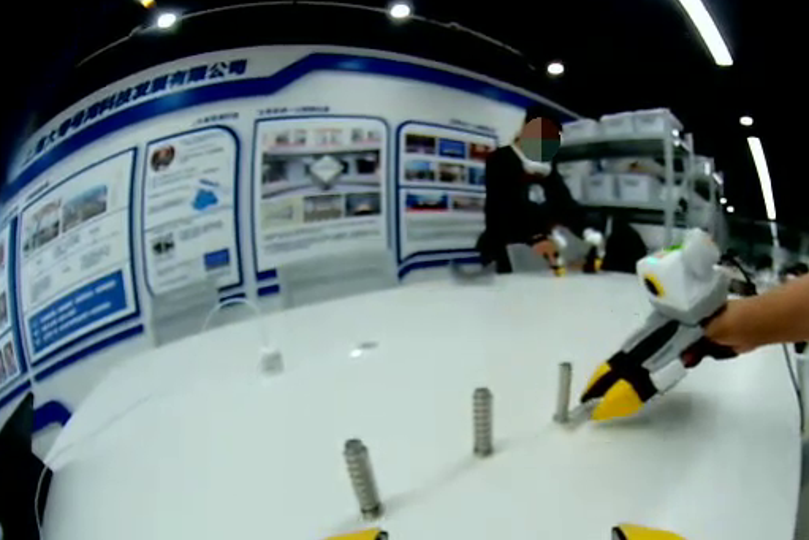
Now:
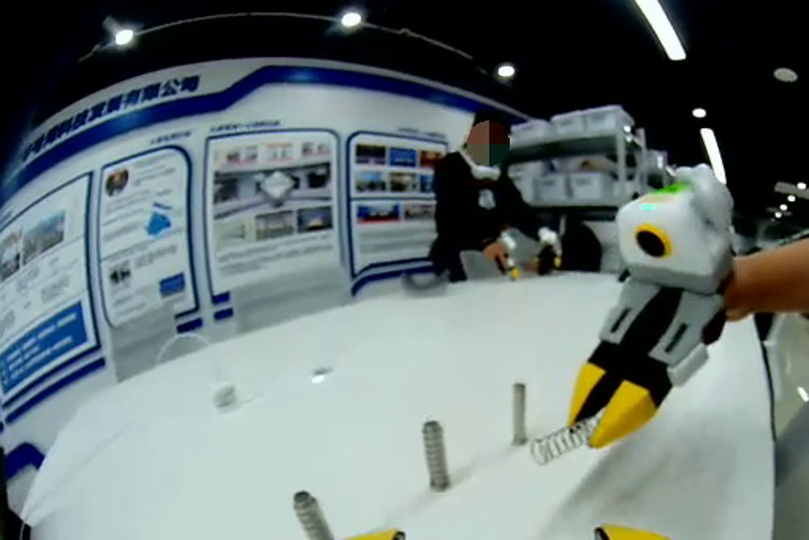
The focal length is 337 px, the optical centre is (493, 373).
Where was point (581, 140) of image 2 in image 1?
[630, 141]
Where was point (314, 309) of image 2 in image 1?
[360, 290]
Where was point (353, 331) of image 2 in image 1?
[400, 312]
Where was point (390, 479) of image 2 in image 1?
[434, 443]
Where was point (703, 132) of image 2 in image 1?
[750, 140]
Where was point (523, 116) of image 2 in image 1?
[572, 114]
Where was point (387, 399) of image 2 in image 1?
[433, 374]
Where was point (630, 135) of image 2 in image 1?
[678, 139]
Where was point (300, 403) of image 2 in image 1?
[346, 372]
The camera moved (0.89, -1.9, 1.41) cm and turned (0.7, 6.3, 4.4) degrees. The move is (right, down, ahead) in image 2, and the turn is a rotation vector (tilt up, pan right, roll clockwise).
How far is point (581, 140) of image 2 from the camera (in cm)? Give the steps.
Match in image 1: (630, 141)
Lens distortion: too large to triangulate
Depth by eye ≈ 207.4 cm
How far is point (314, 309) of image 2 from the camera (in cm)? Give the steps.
Match in image 1: (360, 290)
Lens distortion: too large to triangulate
Depth by eye ≈ 102.5 cm
